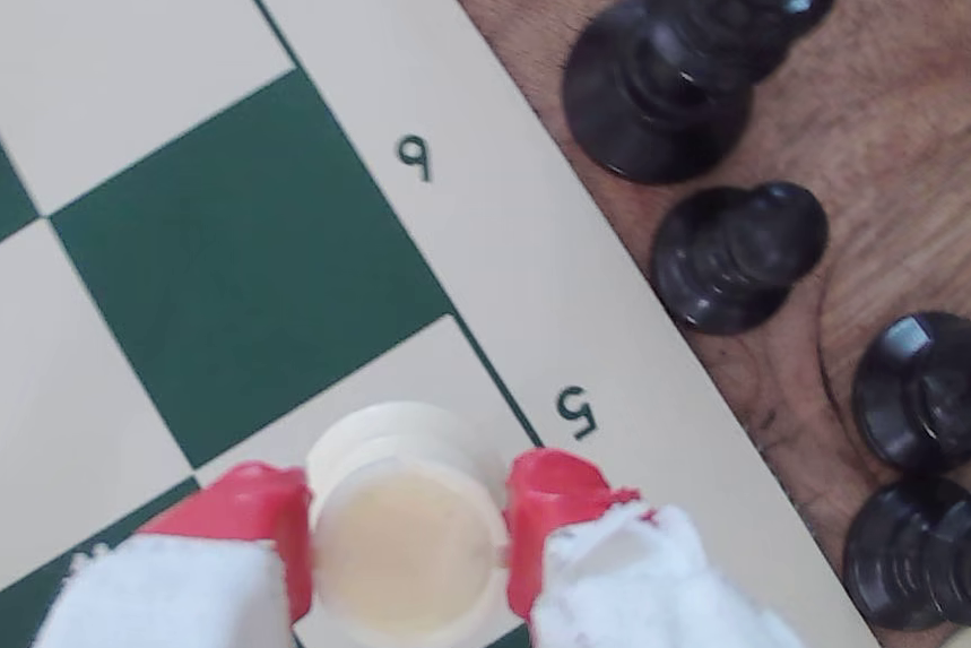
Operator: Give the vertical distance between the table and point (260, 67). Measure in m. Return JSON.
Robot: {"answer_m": 0.000}
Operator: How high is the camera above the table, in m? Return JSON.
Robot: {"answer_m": 0.171}
